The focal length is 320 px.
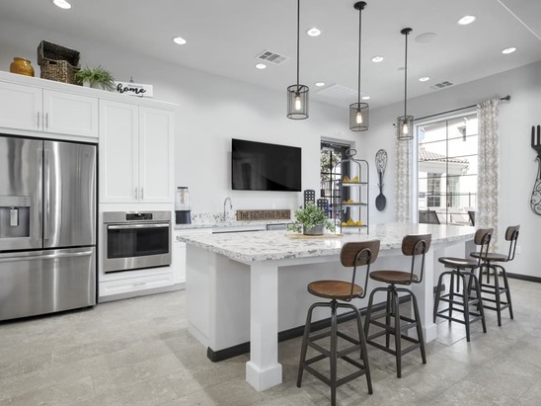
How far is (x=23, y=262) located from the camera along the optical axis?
3338 millimetres

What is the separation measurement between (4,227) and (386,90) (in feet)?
19.5

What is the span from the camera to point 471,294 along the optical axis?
3.79 m

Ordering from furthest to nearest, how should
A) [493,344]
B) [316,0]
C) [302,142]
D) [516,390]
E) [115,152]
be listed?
[302,142] → [115,152] → [316,0] → [493,344] → [516,390]

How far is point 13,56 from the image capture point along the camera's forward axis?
3951mm

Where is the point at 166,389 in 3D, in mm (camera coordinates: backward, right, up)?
(-2073, -650, -1172)

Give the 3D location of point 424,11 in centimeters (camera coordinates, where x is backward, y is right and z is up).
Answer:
(-345, 168, 210)

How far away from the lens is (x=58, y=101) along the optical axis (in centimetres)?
359

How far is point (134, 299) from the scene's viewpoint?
4043 mm

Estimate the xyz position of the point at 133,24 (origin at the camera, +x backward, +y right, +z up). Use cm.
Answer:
(-393, -161, 212)

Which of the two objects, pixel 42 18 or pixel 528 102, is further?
pixel 528 102

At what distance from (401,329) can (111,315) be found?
2892mm

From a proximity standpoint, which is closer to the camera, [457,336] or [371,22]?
[457,336]

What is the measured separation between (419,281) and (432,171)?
4595 mm

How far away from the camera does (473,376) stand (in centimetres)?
213

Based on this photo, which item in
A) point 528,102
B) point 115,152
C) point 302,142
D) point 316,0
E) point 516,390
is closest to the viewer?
point 516,390

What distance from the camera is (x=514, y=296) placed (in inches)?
154

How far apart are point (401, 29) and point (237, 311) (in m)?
3.70

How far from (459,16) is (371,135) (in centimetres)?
373

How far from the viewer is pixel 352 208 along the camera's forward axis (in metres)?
7.13

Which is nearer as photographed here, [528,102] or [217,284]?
[217,284]

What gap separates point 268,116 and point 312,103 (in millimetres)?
1201

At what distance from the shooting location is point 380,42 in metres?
4.17
